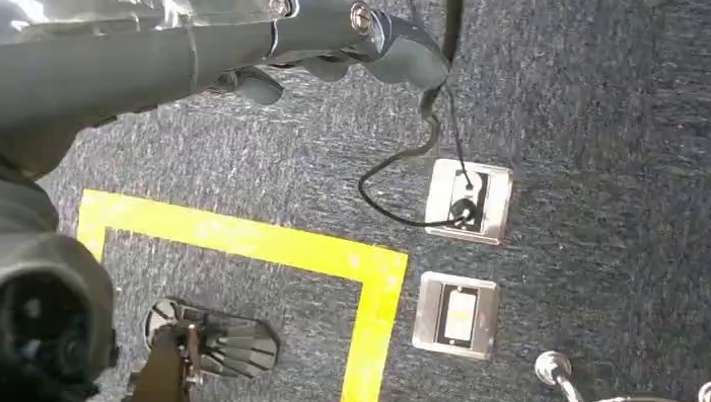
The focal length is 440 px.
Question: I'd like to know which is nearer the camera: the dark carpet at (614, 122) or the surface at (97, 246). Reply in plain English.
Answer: Of the two, the dark carpet at (614, 122) and the surface at (97, 246), the one nearest the camera is the dark carpet at (614, 122).

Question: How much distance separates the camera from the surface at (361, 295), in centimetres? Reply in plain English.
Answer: From the lens, the surface at (361, 295) is about 70 centimeters away.

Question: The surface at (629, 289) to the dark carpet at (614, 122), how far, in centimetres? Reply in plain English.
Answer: A string stretched from the surface at (629, 289) to the dark carpet at (614, 122) would measure 25 centimeters.

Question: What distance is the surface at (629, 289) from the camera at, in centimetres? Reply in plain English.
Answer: The estimated depth of the surface at (629, 289) from the camera is 63 centimeters.

